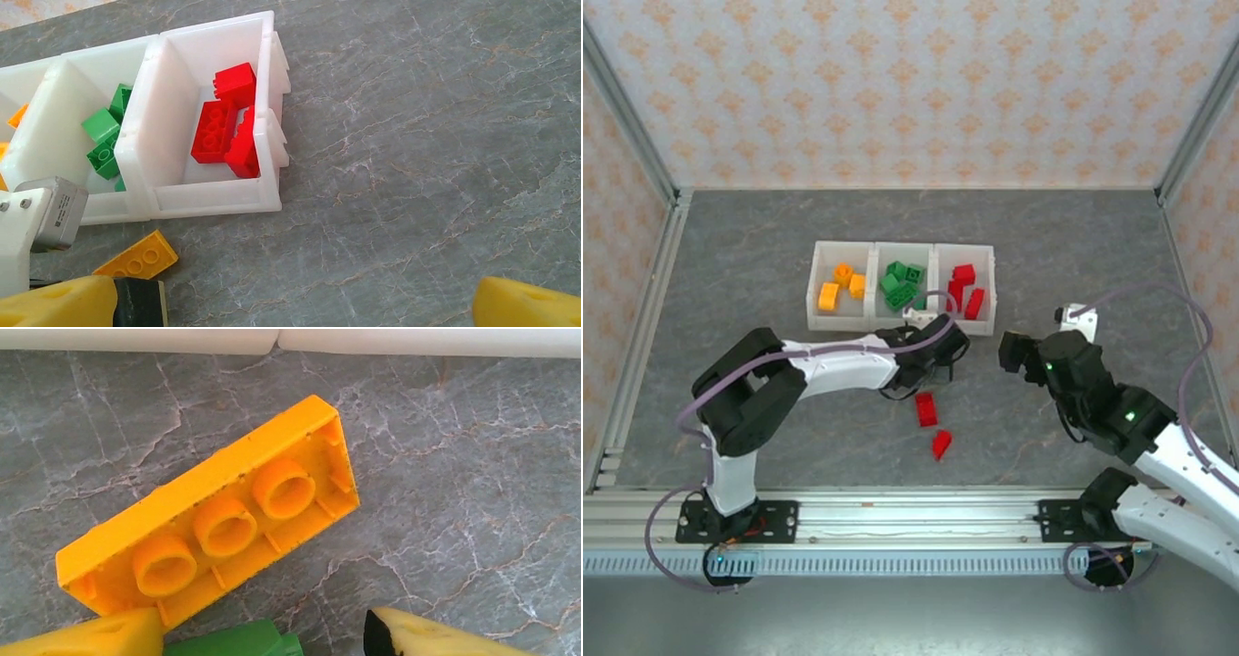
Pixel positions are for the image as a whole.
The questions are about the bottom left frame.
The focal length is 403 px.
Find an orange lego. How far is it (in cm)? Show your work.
Position in the image: (212, 527)
Edges: (88, 606), (345, 445)
Size in pixels = √((345 - 88)² + (606 - 445)²) = 303 px
Physical size ≈ 6.4 cm
Distance from the camera = focal length × physical size / size in pixels = 403 × 6.4 / 303 = 8.5 cm
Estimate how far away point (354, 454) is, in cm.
11.3
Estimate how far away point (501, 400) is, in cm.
12.0
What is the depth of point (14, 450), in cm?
10.1
